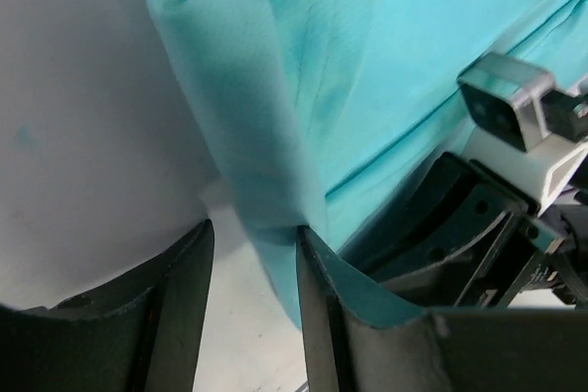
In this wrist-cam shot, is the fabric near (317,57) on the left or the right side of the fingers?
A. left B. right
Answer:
B. right
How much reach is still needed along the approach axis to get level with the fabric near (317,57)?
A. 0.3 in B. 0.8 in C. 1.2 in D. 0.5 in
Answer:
C. 1.2 in
